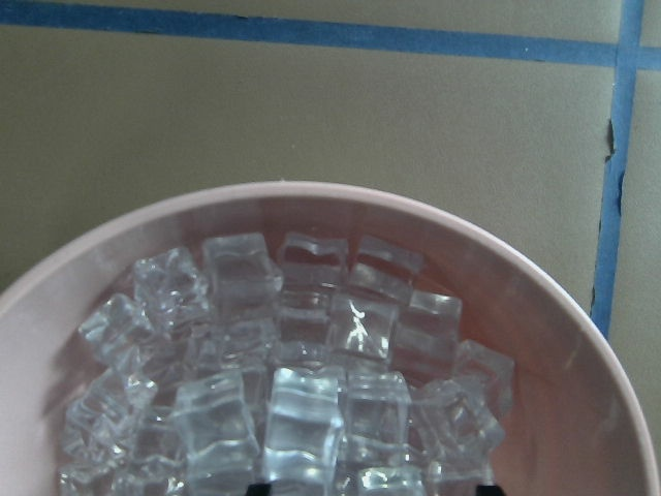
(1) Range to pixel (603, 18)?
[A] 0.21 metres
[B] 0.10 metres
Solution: A
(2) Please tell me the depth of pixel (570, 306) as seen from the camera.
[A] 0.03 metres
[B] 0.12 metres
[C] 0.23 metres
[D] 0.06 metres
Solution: B
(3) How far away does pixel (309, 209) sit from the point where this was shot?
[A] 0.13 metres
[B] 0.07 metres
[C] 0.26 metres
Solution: A
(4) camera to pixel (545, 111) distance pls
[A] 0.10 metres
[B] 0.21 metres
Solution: B
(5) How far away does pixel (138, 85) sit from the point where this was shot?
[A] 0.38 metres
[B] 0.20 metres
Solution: B
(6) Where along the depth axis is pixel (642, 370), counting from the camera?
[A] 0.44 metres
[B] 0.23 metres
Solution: B
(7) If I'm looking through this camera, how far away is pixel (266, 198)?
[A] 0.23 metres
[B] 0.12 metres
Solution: B
